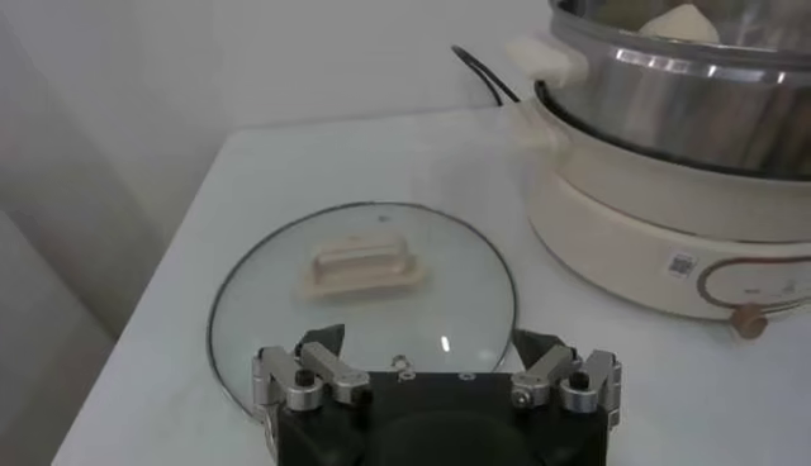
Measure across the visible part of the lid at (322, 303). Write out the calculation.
True size ≈ 27.5 cm
Opposite edges: (209, 323), (509, 272)
Size in pixels = √((509 - 209)² + (323 - 272)²) = 304 px
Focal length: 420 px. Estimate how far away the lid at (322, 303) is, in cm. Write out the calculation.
Depth = focal length × true size / size in pixels = 420 × 27.5 / 304 = 38.0 cm
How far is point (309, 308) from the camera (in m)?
0.368
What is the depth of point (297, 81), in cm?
61.5
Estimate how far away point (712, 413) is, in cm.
28.7
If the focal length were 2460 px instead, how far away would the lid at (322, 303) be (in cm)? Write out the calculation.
Depth = focal length × true size / size in pixels = 2460 × 27.5 / 304 = 222.5 cm
